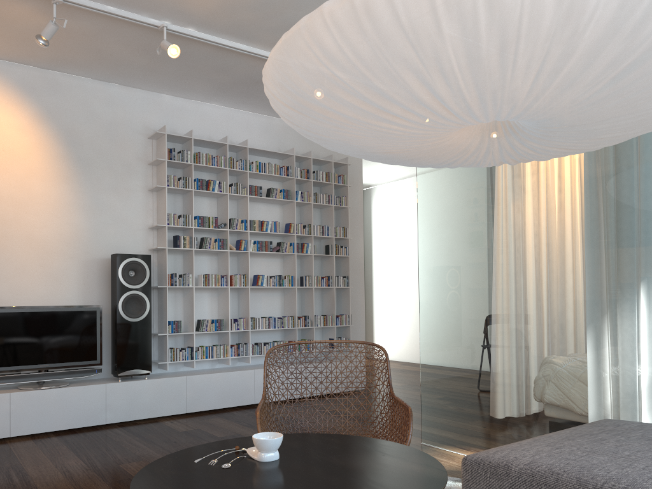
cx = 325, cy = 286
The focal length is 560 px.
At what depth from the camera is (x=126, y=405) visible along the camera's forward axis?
4376 millimetres

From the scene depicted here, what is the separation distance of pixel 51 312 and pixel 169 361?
1.00 m

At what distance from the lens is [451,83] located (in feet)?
4.57

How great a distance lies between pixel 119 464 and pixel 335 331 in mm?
2851

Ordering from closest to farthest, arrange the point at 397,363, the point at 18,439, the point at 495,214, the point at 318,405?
the point at 495,214 < the point at 18,439 < the point at 318,405 < the point at 397,363

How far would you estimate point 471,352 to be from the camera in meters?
3.33

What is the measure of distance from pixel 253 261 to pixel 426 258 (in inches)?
90.3

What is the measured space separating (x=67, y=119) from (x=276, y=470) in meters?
3.99

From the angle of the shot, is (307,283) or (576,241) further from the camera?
(307,283)

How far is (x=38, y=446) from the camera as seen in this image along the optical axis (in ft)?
12.2

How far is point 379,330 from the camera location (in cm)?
893

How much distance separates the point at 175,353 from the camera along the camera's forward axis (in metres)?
4.77

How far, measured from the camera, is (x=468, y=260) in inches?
132

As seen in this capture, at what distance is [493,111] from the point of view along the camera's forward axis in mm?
1533

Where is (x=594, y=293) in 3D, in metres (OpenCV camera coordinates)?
(1.30, 0.03, 2.73)

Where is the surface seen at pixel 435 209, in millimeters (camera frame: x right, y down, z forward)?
(695, -487, 3562)

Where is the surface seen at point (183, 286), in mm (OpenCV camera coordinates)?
(-1222, 0, 4812)

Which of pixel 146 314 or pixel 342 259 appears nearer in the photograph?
pixel 146 314

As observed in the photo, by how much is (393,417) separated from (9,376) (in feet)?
9.48

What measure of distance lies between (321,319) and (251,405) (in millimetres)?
1130

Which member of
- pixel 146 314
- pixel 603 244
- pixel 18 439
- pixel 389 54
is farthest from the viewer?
pixel 146 314

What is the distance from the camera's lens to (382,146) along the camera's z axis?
1887mm

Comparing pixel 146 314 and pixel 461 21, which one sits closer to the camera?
pixel 461 21
